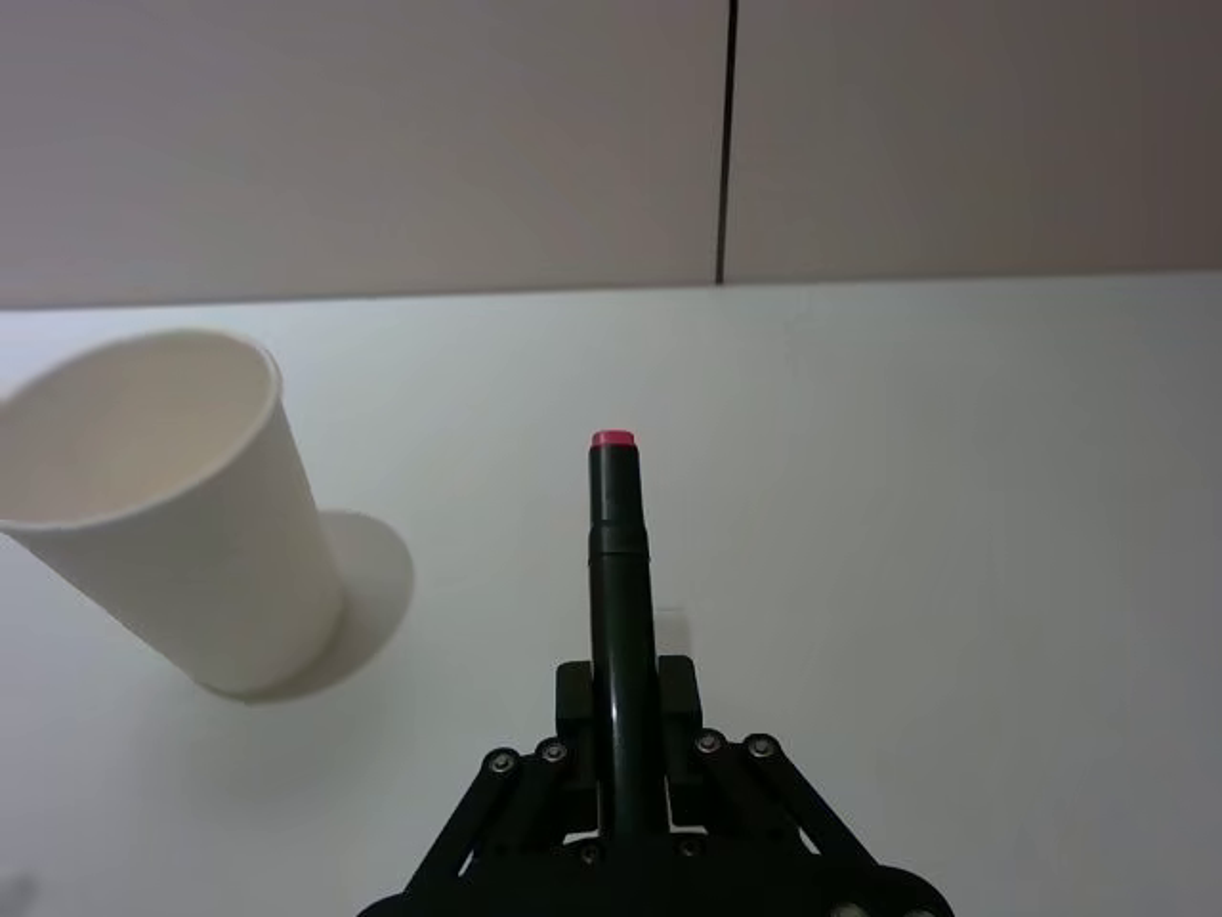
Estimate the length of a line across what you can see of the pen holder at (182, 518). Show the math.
Real size ≈ 12.3 cm
Opposite edges: (105, 344), (216, 689)
Size in pixels = √((216 - 105)² + (689 - 344)²) = 362 px
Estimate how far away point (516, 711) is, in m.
0.265
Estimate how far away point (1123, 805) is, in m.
0.235
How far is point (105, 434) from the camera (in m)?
0.228
